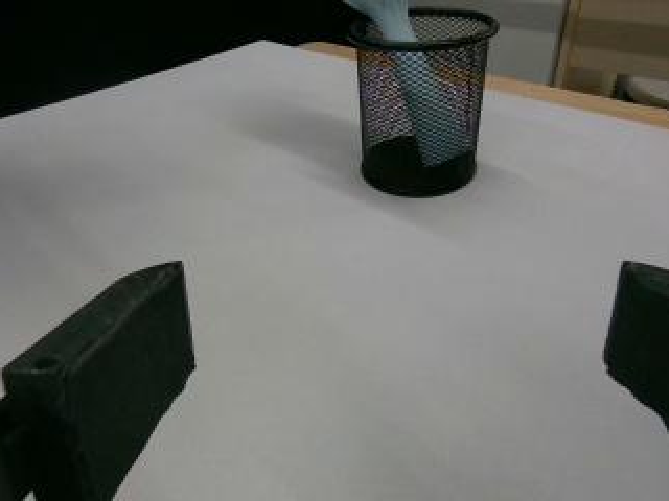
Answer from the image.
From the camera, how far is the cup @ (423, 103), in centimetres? ~26.1 centimetres
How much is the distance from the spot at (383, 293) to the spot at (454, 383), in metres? ~0.062 metres
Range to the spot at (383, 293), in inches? ~9.2 inches
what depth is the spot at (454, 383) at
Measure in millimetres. ~187 millimetres
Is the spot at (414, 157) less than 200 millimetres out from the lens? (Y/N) N
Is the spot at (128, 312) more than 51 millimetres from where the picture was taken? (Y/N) Y
